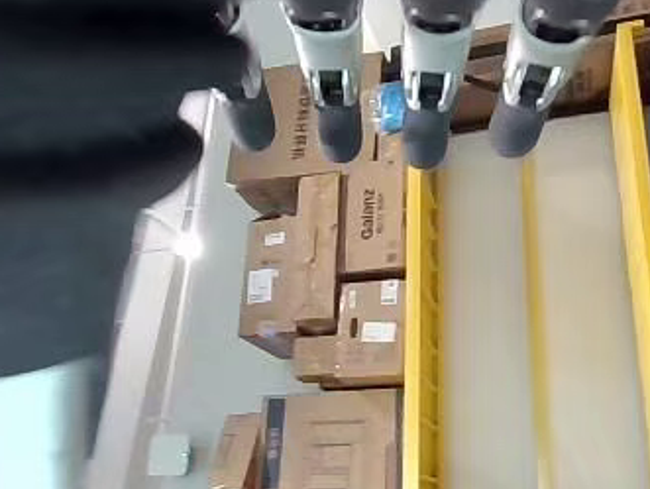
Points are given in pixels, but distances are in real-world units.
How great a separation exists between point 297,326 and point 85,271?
194.3 centimetres

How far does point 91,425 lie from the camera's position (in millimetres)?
148

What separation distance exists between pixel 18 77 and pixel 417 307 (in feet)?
6.214

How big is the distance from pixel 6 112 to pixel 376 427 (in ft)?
6.427

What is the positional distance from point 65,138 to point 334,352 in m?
1.949

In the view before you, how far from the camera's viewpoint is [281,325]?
2.015 meters

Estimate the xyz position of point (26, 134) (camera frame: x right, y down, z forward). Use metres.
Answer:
(-0.031, -0.011, 0.067)

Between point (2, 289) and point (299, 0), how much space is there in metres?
0.074

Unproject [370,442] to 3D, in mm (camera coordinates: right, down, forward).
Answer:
(145, 631, 1907)

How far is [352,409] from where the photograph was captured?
1980 millimetres

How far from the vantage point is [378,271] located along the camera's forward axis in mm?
2048

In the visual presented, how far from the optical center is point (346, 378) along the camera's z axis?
1959 millimetres

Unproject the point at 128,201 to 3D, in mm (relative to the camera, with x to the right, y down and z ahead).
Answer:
(-25, -5, 82)

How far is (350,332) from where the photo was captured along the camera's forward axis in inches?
78.08

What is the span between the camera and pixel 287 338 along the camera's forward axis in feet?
6.783

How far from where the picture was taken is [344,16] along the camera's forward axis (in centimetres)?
13.0

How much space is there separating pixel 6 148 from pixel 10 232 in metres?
0.011

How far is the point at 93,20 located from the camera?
0.212 ft
